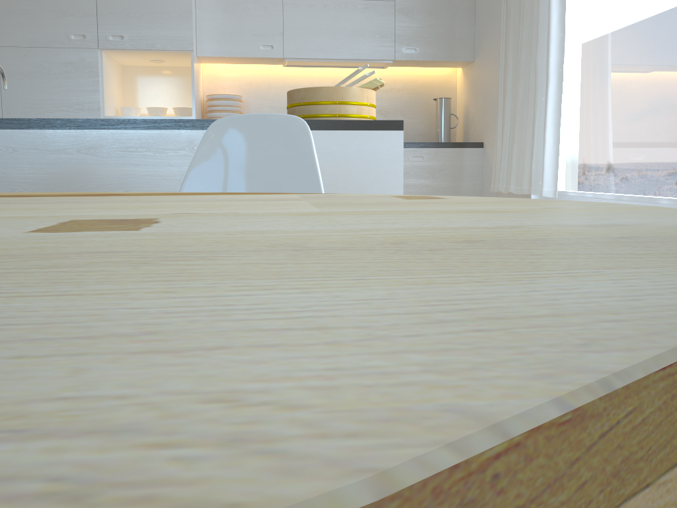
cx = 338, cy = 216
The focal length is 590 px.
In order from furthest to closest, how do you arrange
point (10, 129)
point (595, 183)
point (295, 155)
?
point (595, 183) > point (10, 129) > point (295, 155)

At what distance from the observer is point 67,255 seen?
0.81 ft

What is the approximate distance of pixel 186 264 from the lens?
8.7 inches

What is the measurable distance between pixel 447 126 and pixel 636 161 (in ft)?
6.46

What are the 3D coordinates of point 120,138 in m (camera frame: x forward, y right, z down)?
(2.12, -0.79, -0.28)

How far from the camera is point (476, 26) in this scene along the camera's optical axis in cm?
426

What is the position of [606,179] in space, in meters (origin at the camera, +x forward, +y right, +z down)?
(2.85, 1.31, -0.18)

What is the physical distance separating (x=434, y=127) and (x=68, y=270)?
15.2 ft

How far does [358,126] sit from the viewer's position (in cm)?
223

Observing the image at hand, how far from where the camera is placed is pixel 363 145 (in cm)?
224

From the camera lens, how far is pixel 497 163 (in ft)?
12.2

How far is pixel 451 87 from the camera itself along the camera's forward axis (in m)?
4.70

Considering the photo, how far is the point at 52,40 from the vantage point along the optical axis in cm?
374

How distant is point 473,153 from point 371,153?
2.10 metres

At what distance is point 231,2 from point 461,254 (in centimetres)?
417

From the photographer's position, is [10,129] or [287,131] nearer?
[287,131]

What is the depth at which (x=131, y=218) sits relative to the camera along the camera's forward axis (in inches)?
17.3

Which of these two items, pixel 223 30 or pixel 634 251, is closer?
pixel 634 251

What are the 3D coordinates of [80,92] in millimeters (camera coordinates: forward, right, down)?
(3782, -1669, -802)

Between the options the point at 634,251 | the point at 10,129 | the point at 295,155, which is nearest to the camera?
the point at 634,251

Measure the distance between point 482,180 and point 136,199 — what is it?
3.69 meters

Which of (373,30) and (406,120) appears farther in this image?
(406,120)

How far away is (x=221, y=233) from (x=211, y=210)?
0.66ft
